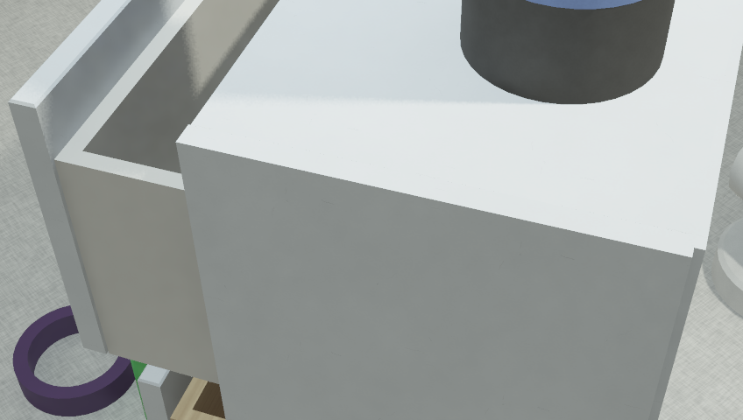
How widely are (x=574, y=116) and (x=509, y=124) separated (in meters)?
0.023

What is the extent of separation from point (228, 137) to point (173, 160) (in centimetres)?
14.7

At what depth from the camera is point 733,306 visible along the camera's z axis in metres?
0.961

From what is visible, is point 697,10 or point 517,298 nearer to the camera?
point 517,298

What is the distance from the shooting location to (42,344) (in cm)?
93.9

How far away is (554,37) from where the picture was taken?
0.374 meters

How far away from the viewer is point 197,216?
0.404 metres

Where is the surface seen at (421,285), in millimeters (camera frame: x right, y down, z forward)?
(18, 26, 388)

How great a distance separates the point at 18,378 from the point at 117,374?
7.9cm

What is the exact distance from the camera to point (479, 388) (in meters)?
0.417

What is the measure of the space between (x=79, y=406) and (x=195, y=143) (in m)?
0.568

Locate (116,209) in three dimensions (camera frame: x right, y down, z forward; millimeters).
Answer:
(-101, 0, 444)

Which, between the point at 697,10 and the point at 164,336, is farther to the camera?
the point at 164,336

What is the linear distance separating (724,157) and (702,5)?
712mm

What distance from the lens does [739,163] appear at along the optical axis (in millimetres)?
912

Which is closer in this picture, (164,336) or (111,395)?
(164,336)

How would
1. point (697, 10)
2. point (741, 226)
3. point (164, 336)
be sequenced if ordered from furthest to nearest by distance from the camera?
point (741, 226) → point (164, 336) → point (697, 10)

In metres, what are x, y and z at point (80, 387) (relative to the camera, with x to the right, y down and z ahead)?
(-0.232, 0.141, 0.888)

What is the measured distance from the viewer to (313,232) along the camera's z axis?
388mm

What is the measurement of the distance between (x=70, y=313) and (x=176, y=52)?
0.500 m

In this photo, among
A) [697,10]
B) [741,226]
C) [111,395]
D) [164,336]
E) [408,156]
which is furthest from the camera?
[741,226]

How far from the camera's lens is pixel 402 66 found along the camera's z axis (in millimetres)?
410

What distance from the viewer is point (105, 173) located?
43.1 cm
